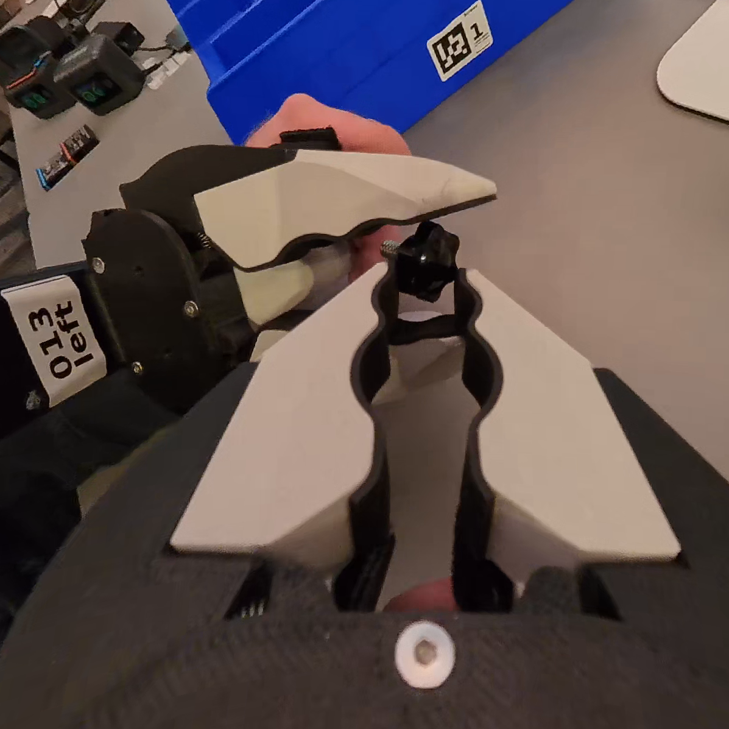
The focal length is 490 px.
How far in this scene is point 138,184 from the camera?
16.8 cm

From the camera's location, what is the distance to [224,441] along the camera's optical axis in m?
0.08

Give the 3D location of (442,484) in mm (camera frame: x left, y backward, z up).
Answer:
(-36, -220, -52)

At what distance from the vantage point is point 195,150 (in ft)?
0.50

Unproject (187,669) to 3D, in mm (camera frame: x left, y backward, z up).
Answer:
(17, -54, -29)

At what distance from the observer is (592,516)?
0.07 metres

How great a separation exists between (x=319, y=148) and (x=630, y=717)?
0.16 meters

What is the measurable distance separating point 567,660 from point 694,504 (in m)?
0.03

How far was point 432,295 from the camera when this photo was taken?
14.0 cm

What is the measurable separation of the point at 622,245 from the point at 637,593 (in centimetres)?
19.7

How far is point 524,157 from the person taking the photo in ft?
0.85

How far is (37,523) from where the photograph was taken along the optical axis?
339mm

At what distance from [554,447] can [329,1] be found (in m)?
0.25

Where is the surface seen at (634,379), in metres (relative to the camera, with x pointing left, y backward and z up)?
(-0.112, -0.192, -0.006)

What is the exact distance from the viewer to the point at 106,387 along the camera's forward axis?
0.28 metres

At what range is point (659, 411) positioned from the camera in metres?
0.18
